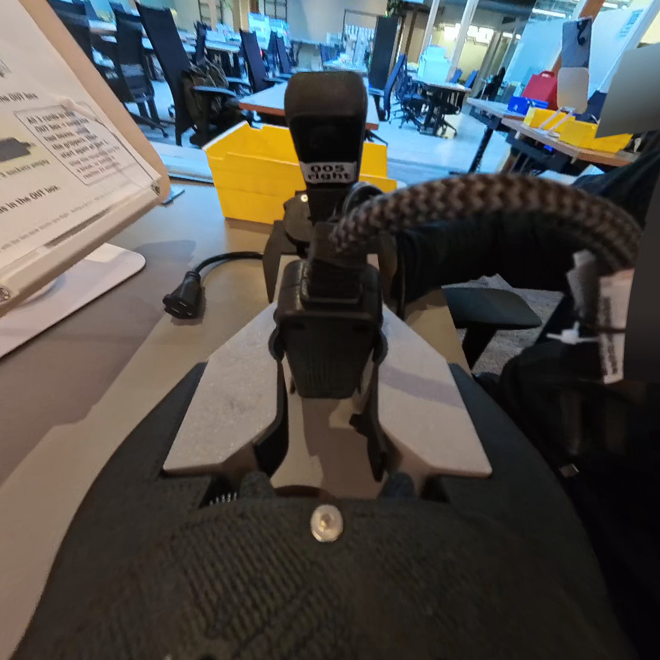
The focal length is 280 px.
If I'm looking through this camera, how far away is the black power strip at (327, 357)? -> 120 millimeters
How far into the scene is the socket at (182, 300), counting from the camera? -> 281 millimeters
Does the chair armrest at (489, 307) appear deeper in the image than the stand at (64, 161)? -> yes
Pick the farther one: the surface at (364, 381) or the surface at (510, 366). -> the surface at (510, 366)
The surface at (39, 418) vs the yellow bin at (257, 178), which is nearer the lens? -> the surface at (39, 418)
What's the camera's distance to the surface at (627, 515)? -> 232 millimeters
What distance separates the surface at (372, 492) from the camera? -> 203 millimeters
